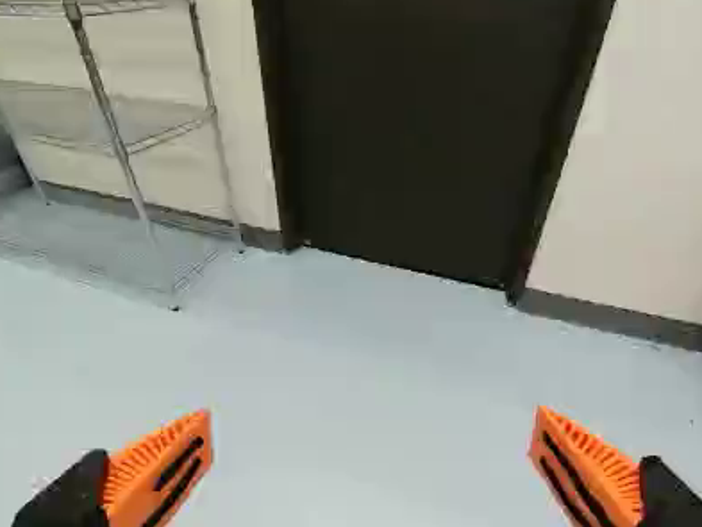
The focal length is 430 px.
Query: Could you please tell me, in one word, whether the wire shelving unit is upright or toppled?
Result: Upright
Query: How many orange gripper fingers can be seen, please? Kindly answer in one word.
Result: Two
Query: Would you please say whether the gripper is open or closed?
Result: The gripper is open.
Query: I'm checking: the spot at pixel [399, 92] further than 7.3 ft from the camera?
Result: no
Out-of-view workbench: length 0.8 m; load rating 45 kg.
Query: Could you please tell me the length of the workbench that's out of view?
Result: 0.8 m
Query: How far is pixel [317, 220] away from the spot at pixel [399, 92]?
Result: 1.9 ft
